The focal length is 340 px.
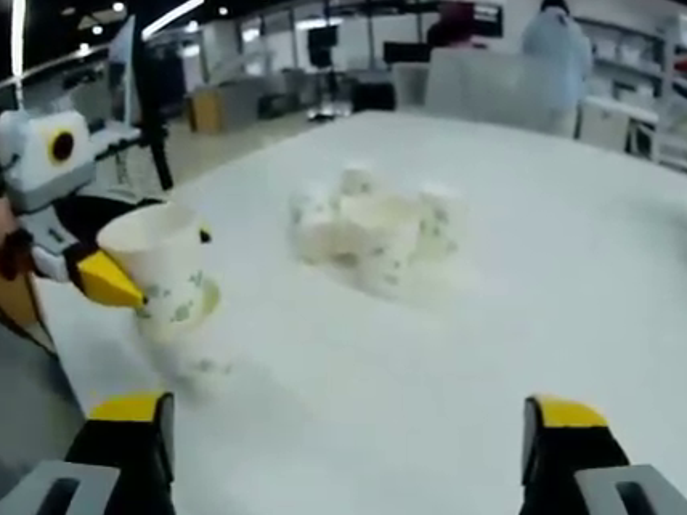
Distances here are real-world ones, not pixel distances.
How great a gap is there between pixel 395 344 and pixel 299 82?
5726mm

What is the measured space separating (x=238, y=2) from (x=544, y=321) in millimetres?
6455

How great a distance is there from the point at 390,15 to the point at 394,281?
566.7 cm

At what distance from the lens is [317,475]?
191 millimetres

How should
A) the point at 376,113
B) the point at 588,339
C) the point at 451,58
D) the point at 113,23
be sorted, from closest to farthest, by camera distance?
1. the point at 588,339
2. the point at 451,58
3. the point at 376,113
4. the point at 113,23

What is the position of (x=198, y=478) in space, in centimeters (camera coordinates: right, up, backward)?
(-10.1, -15.5, -18.6)

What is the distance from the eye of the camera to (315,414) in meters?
0.232

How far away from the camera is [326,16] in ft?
15.406

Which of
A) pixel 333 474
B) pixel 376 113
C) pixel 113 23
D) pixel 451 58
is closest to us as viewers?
pixel 333 474

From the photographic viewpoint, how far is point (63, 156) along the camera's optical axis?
179 mm

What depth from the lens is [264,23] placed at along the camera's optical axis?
15.506 ft

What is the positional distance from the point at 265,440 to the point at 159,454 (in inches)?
6.30

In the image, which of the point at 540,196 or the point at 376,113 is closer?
the point at 540,196

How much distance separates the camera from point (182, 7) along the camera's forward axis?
13.310 ft

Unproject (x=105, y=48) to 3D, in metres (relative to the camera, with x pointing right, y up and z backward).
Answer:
(-4.192, 3.622, -4.027)

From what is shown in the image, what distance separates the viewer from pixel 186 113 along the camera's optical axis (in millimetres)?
4928

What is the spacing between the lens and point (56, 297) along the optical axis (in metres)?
0.370

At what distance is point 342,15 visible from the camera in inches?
181.98

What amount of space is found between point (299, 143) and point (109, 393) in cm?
76.9

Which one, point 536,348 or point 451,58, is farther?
point 451,58

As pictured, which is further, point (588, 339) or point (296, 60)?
point (296, 60)

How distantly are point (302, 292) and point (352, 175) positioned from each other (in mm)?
162

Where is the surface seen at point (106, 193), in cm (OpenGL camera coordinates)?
(-19.2, 5.1, -22.5)
